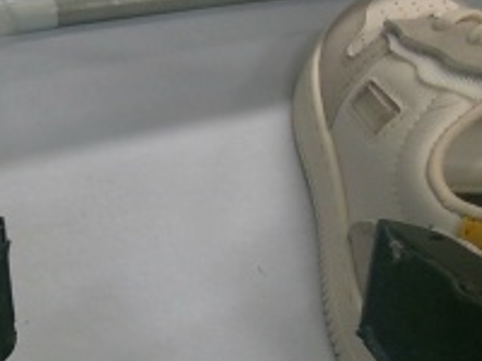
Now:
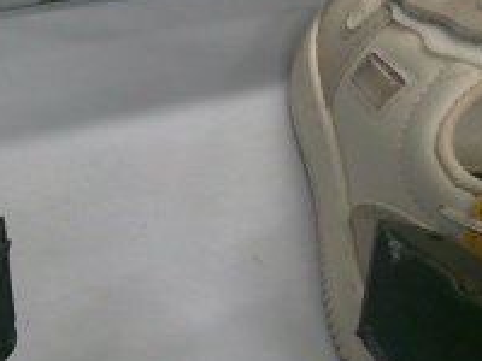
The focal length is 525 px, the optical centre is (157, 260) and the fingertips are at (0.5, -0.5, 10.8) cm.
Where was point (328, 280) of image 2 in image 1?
[328, 291]
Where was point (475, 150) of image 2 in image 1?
[465, 172]
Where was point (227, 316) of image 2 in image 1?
[233, 324]
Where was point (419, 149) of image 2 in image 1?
[411, 173]
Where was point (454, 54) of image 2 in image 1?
[444, 85]
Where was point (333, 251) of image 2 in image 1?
[333, 264]
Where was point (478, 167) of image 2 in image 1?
[468, 188]
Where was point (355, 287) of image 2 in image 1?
[353, 299]
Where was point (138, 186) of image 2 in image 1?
[150, 201]
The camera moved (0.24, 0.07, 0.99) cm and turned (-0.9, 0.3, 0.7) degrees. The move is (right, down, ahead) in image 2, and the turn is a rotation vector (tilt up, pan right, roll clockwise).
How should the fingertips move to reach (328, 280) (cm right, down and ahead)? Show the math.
Same point in image 1: (328, 291)
Lens distortion: small
With the camera's turn undone = (328, 291) rotated by (0.9, -0.3, -0.7) degrees = (325, 281)
Shift in x = 325 - 328 = -3 px, too small to triangulate
Depth by eye ≈ 14.8 cm
Right of the camera = (x - centre x) × depth / focal length = (328 - 157) × 14.8 / 525 = 4.8 cm
Down from the camera = (y - centre y) × depth / focal length = (280 - 260) × 14.8 / 525 = 0.6 cm
From the fingertips = (right, down, depth) - fingertips = (4.8, 0.6, 14.8) - (0.5, -0.5, 10.8) = (4.3, 1.1, 4.0) cm
Between the fingers? no
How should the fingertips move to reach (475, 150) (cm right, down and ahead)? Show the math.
Same point in image 1: (465, 172)
Lens distortion: small
With the camera's turn undone = (465, 172) rotated by (0.9, -0.3, -0.7) degrees = (461, 160)
Shift in x = 461 - 475 = -14 px
Pixels from centre = 461 - 157 = 304 px
Depth = (focal length × move right - pixels from centre × move ahead) / shift = (525 × 0.24 - 304 × 0.99) / (-14) = (126 - 300.96) / (-14) = -174.96 / (-14) = 12.5 cm
Right of the camera ≈ 7.7 cm
Down from the camera ≈ -2.7 cm
From the fingertips = (right, down, depth) - fingertips = (7.7, -2.7, 12.5) - (0.5, -0.5, 10.8) = (7.2, -2.2, 1.7) cm
Between the fingers? no
